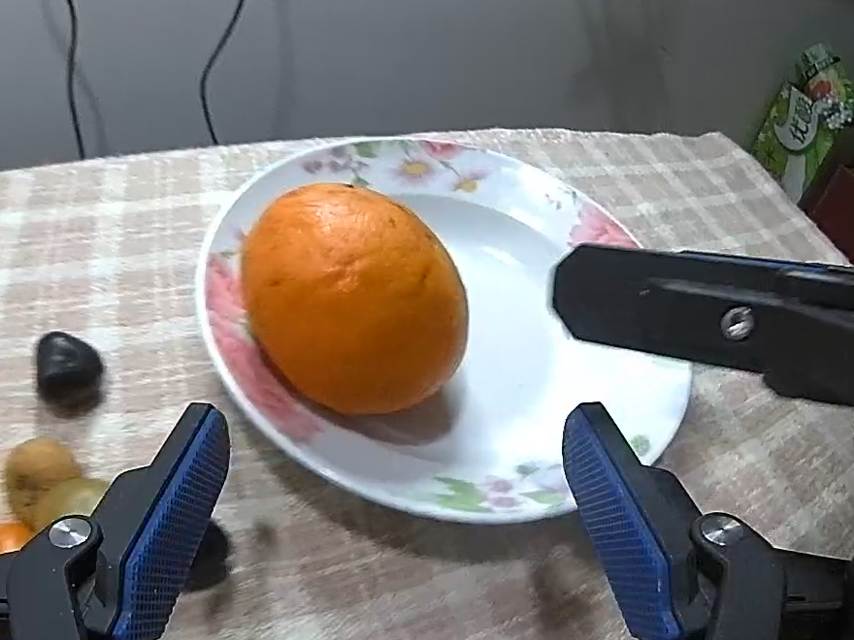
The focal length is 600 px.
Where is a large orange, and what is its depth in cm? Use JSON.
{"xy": [356, 301], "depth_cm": 14.9}
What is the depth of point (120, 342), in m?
0.200
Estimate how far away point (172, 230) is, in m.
0.250
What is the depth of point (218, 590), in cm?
14.4
